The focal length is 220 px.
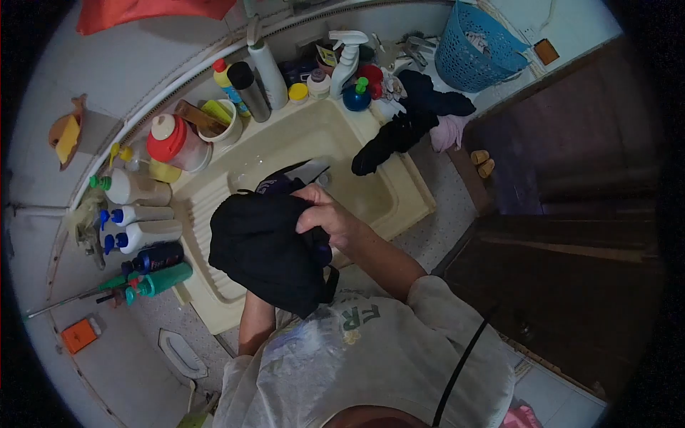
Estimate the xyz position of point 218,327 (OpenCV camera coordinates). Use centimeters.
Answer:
(-37.9, 37.2, 54.3)

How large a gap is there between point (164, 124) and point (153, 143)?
5.7 centimetres

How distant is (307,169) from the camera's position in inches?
21.69

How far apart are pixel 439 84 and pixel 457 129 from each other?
0.879 feet

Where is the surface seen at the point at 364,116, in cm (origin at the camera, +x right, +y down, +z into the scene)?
(7.7, -27.1, 59.7)

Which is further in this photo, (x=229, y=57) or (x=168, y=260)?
(x=168, y=260)

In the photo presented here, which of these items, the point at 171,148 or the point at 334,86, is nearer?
the point at 171,148

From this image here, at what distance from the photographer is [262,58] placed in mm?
368

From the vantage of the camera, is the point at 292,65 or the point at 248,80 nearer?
the point at 248,80

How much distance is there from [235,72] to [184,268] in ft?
1.75

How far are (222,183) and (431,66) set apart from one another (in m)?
0.93

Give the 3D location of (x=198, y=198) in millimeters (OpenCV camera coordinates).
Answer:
(-458, -35, 614)

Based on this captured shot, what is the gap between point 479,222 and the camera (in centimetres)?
139.4

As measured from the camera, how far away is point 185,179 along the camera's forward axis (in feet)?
1.81

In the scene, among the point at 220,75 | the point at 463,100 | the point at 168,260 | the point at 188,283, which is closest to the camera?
the point at 220,75

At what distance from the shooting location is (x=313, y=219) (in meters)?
0.25

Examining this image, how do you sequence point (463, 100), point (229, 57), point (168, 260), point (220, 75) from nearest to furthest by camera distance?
point (220, 75) < point (229, 57) < point (168, 260) < point (463, 100)

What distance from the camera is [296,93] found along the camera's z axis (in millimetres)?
565

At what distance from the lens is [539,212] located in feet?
4.58

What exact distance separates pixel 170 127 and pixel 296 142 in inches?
21.57

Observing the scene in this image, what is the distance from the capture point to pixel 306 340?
0.26m

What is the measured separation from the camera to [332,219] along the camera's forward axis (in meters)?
0.26

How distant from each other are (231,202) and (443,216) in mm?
1406
